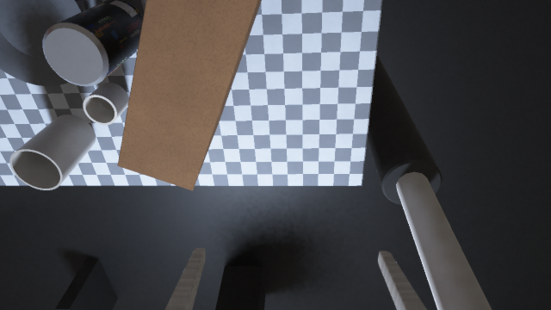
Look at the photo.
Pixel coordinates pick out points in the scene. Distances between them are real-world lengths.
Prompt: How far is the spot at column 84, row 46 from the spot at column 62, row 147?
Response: Approximately 7.7 in

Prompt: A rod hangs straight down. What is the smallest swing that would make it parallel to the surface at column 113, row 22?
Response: Approximately 0 deg

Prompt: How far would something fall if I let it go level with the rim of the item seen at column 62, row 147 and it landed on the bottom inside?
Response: Approximately 3.6 in

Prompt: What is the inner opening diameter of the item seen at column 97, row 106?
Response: Approximately 1.5 in

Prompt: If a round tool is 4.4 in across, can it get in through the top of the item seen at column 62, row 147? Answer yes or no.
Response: No

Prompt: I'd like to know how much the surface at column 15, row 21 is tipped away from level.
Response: Approximately 0 deg

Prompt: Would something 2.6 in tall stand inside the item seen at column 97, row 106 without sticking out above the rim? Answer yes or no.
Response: No

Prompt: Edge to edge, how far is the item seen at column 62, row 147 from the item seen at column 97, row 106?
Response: Approximately 1.7 in

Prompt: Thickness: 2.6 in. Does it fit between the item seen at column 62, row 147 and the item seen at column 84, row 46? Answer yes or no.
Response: Yes

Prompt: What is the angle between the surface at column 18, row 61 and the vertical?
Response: Approximately 70 deg

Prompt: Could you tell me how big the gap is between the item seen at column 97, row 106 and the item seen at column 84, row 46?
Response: Approximately 2.1 in

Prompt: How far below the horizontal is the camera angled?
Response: Approximately 56 deg

